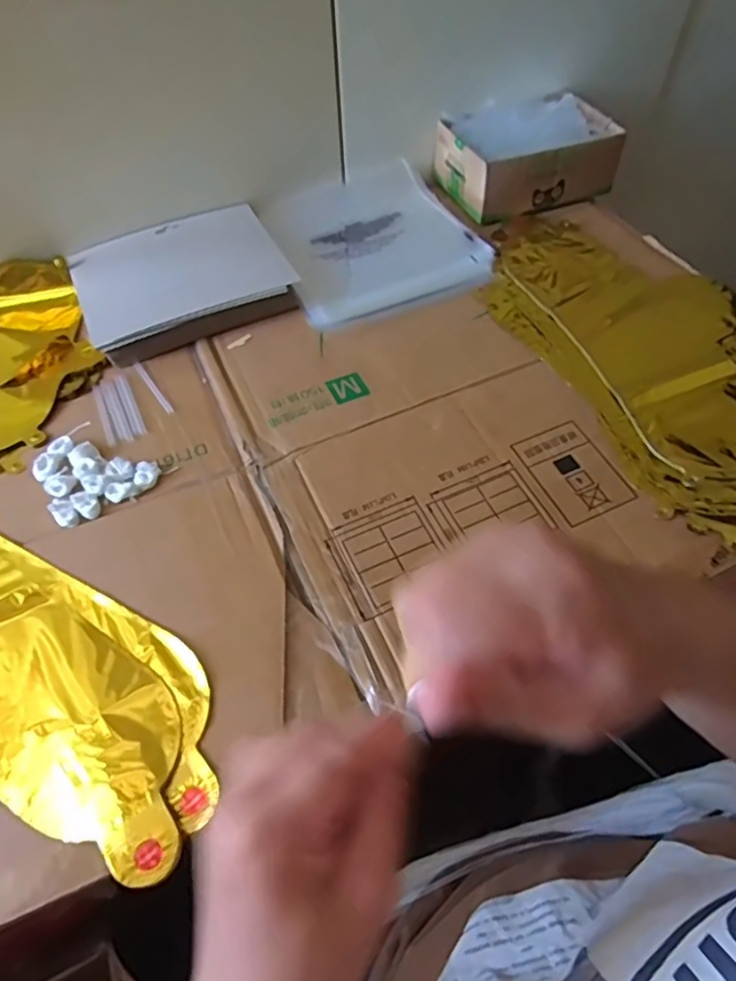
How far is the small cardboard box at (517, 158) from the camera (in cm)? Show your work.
Opposite edges: (436, 179), (626, 132)
True size ≈ 23.2 cm
Size in pixels = sqrt((626 - 436)^2 + (179 - 132)^2) = 196 px
Focal length ≈ 610 px
Depth = focal length * true size / size in pixels = 610 * 23.2 / 196 = 72.2 cm
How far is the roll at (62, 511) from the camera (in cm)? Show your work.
Opposite edges: (55, 499), (73, 527)
True size ≈ 2.7 cm
Size in pixels = sqrt((73 - 55)^2 + (527 - 499)^2) = 33 px
Depth = focal length * true size / size in pixels = 610 * 2.7 / 33 = 49.9 cm
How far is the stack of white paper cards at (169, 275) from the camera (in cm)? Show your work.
Opposite edges: (83, 319), (280, 251)
True size ≈ 21.8 cm
Size in pixels = sqrt((280 - 83)^2 + (319 - 251)^2) = 208 px
Depth = focal length * true size / size in pixels = 610 * 21.8 / 208 = 63.9 cm
